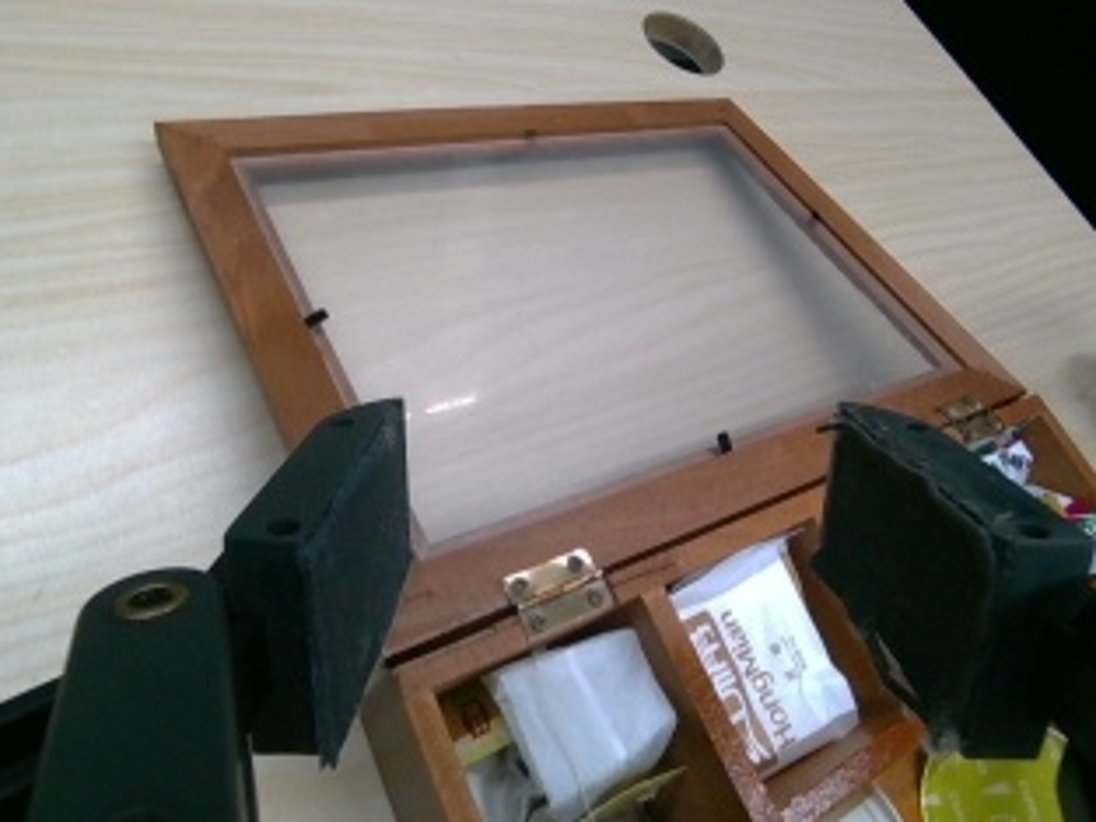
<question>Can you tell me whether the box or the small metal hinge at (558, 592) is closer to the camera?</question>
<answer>The small metal hinge.</answer>
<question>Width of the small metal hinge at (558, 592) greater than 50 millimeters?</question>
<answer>No.</answer>
